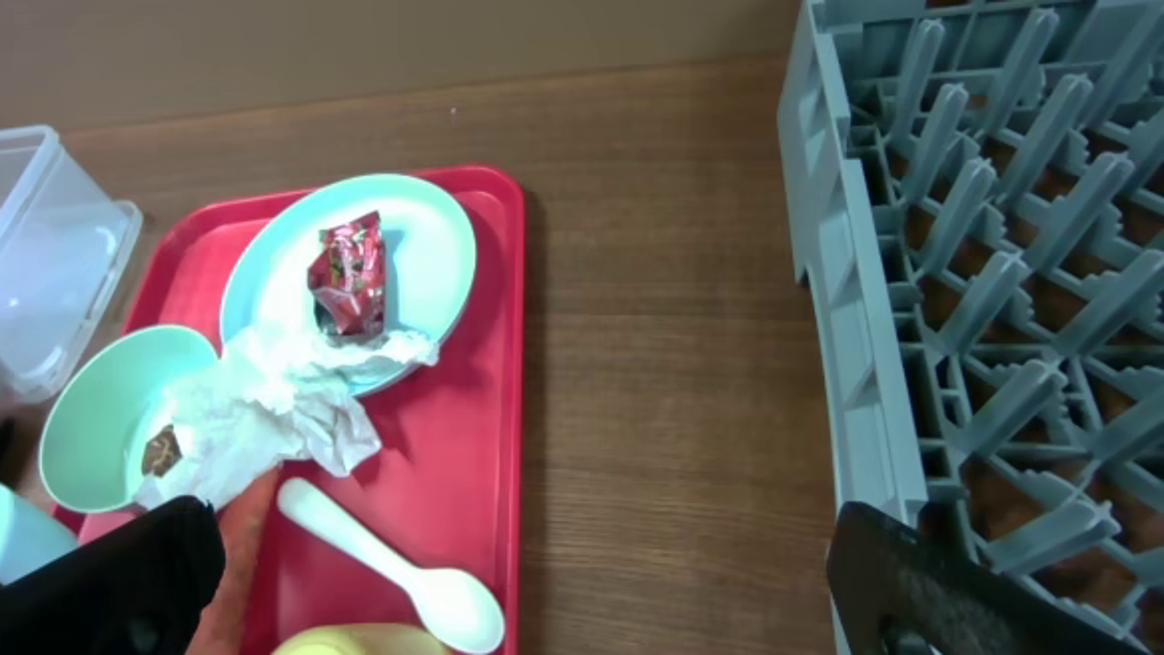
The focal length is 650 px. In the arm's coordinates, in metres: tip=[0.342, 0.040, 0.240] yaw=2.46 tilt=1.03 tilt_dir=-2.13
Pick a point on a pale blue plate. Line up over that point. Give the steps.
Pale blue plate: at (430, 242)
Going straight down, the gripper lands: below the image
Gap right in the image ≈ -0.115 m
Gap up in the image ≈ 0.259 m
Image right, in the arm's axes = (cos(yaw), sin(yaw)) = (cos(2.46), sin(2.46)) = (-0.777, 0.630)
Image up, in the arm's axes = (-sin(yaw), cos(yaw)) = (-0.630, -0.777)
Move = gap right · image right + gap up · image up = -0.115 · (-0.777, 0.630) + 0.259 · (-0.630, -0.777) = (-0.074, -0.274) m
Goal = tip + move = (0.342, 0.040) + (-0.074, -0.274) = (0.268, -0.234) m
Length of the move = √((-0.074)² + (-0.274)²) = 0.284 m
Lined up before the move (within 0.02 m)? 0.284 ≥ 0.02, so no
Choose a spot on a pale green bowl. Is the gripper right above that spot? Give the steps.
Pale green bowl: at (96, 424)
Going straight down, the gripper lands: below the image
Gap right in the image ≈ -0.325 m
Gap up in the image ≈ 0.134 m
Image right, in the arm's axes = (cos(yaw), sin(yaw)) = (cos(2.46), sin(2.46)) = (-0.777, 0.630)
Image up, in the arm's axes = (-sin(yaw), cos(yaw)) = (-0.630, -0.777)
Move = gap right · image right + gap up · image up = -0.325 · (-0.777, 0.630) + 0.134 · (-0.630, -0.777) = (0.168, -0.309) m
Goal = tip + move = (0.342, 0.040) + (0.168, -0.309) = (0.510, -0.269) m
Length of the move = √(0.168² + (-0.309)²) = 0.352 m
Lined up (within 0.02 m)? 0.352 ≥ 0.02, so no
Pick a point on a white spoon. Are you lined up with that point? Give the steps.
White spoon: at (460, 614)
Going straight down, the gripper lands: below the image
Gap right in the image ≈ -0.079 m
Gap up in the image ≈ 0.022 m
Image right, in the arm's axes = (cos(yaw), sin(yaw)) = (cos(2.46), sin(2.46)) = (-0.777, 0.630)
Image up, in the arm's axes = (-sin(yaw), cos(yaw)) = (-0.630, -0.777)
Move = gap right · image right + gap up · image up = -0.079 · (-0.777, 0.630) + 0.022 · (-0.630, -0.777) = (0.048, -0.067) m
Goal = tip + move = (0.342, 0.040) + (0.048, -0.067) = (0.390, -0.027) m
Length of the move = √(0.048² + (-0.067)²) = 0.082 m
Lined up (within 0.02 m)? 0.082 ≥ 0.02, so no
